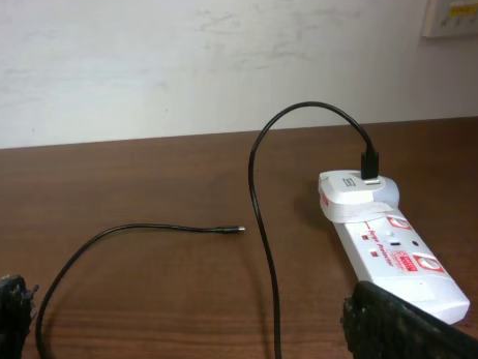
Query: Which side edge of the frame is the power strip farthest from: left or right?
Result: left
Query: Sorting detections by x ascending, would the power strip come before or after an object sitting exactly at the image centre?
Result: after
